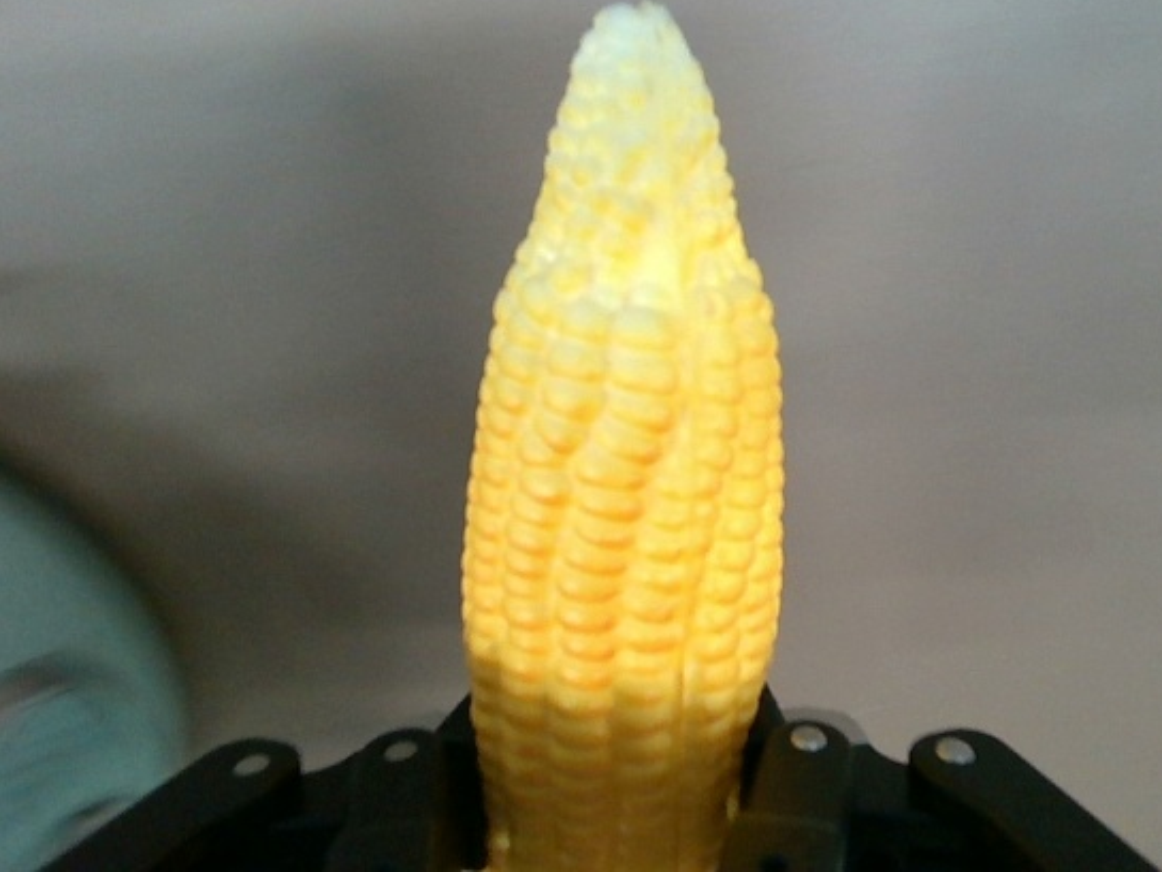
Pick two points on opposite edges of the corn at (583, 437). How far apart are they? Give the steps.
Real size ≈ 3.9 cm
Edges: (476, 437), (779, 437)
Size in pixels = 779 − 476 = 303 px
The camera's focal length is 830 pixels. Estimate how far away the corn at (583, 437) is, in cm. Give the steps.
Distance from the camera = focal length × real size ÷ size in pixels = 830 × 3.9 ÷ 303 = 10.7 cm
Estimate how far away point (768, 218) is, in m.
0.26
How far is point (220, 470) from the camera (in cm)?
29.3
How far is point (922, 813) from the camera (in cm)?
10.6
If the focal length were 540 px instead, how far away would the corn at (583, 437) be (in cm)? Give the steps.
Distance from the camera = focal length × real size ÷ size in pixels = 540 × 3.9 ÷ 303 = 7.0 cm
